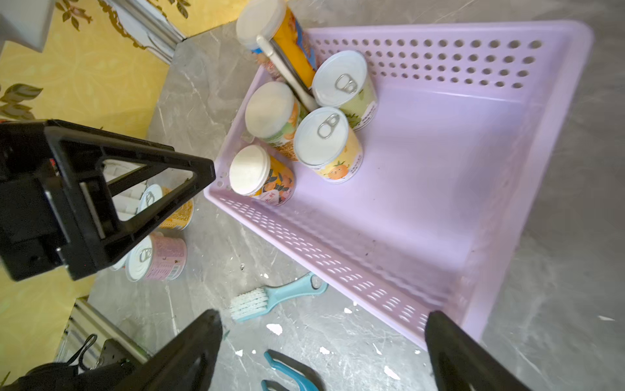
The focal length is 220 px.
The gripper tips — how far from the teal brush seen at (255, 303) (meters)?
roughly 0.25 meters

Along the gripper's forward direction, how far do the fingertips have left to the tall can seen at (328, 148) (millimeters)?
roughly 199 millimeters

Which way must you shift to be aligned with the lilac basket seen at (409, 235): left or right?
right

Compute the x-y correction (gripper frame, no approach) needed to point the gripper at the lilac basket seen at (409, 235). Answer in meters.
right 0.11 meters, down 0.07 meters

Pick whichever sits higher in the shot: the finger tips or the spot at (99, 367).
the finger tips

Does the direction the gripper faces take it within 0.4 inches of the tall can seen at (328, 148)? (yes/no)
no

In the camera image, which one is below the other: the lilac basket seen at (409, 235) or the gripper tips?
the gripper tips

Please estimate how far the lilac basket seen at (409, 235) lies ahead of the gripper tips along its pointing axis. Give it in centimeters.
roughly 15 centimeters

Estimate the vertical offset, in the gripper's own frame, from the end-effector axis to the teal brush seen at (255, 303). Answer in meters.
down 0.18 meters

